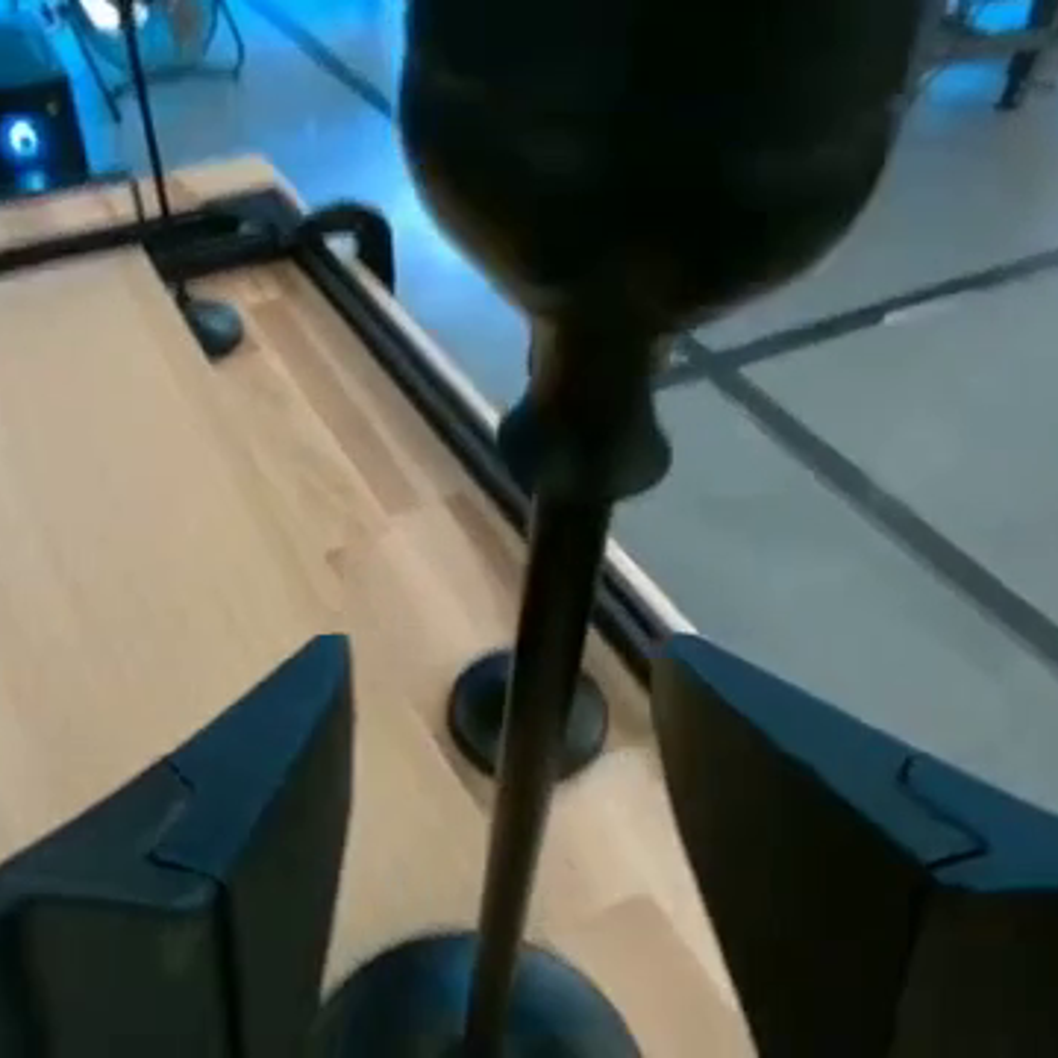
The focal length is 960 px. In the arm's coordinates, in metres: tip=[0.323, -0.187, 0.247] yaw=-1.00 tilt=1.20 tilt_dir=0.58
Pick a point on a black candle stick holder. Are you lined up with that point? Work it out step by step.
Black candle stick holder: at (533, 636)
Spot straight below the gripper: (503, 1019)
Offset right in the image ~ -0.002 m
Offset up in the image ~ -0.016 m, ignoring height (the point only appears above the landing spot because of the viewpoint)
Image right, in the arm's axes = (cos(yaw), sin(yaw)) = (cos(-1.00), sin(-1.00)) = (0.540, -0.841)
Image up, in the arm's axes = (-sin(yaw), cos(yaw)) = (0.841, 0.540)
Move = offset right * image right + offset up * image up = -0.002 * (0.540, -0.841) + (-0.016) * (0.841, 0.540) = (-0.015, -0.007) m
New position = tip + move = (0.323, -0.187) + (-0.015, -0.007) = (0.308, -0.194) m
Length of the move = sqrt((-0.015)**2 + (-0.007)**2) = 0.017 m
Lined up (within 0.02 m)? 0.017 < 0.02, so yes
